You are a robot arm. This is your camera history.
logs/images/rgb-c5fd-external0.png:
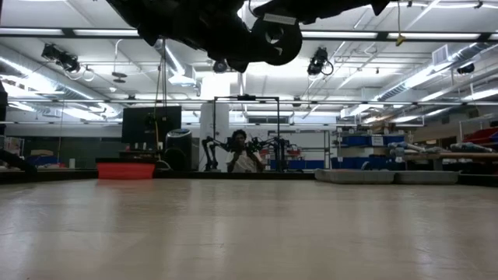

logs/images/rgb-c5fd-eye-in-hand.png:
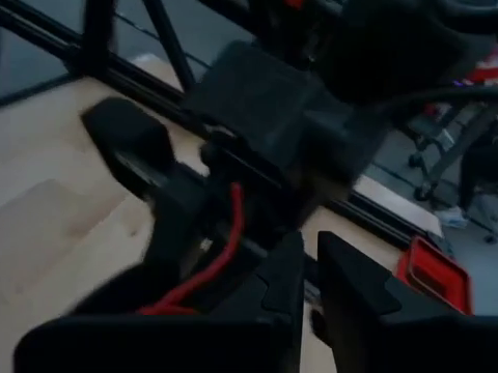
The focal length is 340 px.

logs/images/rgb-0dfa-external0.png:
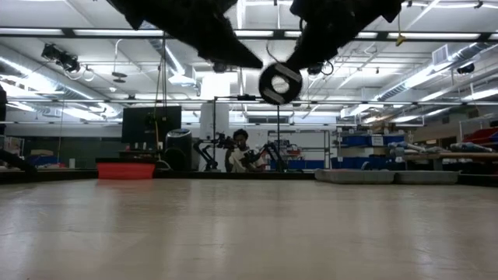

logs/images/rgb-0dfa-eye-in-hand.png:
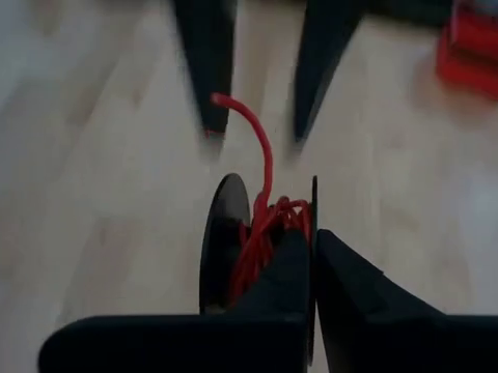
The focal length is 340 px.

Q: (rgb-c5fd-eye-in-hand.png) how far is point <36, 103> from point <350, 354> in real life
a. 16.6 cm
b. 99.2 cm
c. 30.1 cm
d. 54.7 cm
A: d. 54.7 cm
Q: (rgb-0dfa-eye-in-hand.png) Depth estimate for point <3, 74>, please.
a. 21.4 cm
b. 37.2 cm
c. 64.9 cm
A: b. 37.2 cm
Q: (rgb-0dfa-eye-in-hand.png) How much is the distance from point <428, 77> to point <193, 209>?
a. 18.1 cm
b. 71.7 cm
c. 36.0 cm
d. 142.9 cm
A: c. 36.0 cm
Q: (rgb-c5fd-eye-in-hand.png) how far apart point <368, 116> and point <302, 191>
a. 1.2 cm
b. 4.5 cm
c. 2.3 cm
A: b. 4.5 cm
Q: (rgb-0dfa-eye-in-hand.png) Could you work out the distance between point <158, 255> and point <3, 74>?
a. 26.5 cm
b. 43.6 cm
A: a. 26.5 cm
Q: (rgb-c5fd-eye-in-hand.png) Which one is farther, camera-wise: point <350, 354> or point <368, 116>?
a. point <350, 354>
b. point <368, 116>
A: b. point <368, 116>
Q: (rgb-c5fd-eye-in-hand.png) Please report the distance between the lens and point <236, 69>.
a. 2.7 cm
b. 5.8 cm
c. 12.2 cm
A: c. 12.2 cm
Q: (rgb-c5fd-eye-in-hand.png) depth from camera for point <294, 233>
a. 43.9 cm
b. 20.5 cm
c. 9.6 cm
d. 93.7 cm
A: c. 9.6 cm
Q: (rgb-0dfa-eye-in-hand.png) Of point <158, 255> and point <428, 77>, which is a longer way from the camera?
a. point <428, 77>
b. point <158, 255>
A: a. point <428, 77>
